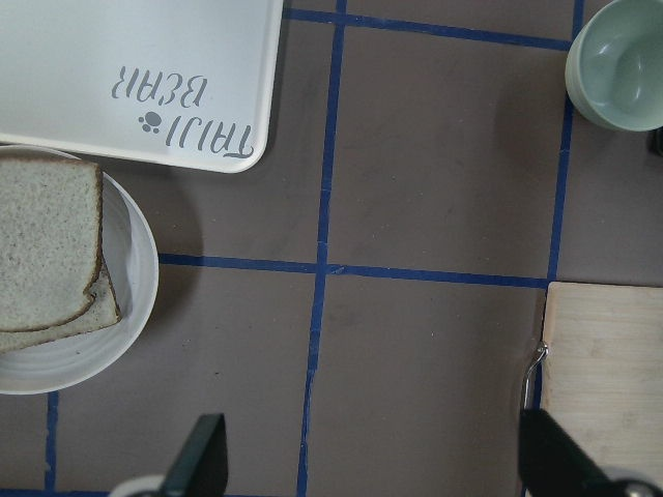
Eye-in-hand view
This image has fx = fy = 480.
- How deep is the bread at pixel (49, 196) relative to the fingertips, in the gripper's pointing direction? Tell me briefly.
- 8.8 inches more.
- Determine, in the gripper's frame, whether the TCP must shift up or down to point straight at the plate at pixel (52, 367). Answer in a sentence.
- In the tool frame, pointing straight at the plate at pixel (52, 367) requires the gripper to move down.
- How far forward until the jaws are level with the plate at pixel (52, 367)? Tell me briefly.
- 10.6 inches more.
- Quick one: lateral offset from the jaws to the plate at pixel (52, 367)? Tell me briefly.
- 10.5 inches to the left, more or less.
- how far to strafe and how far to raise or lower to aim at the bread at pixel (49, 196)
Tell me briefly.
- Just 9.3 inches to the left and 3.1 inches up.
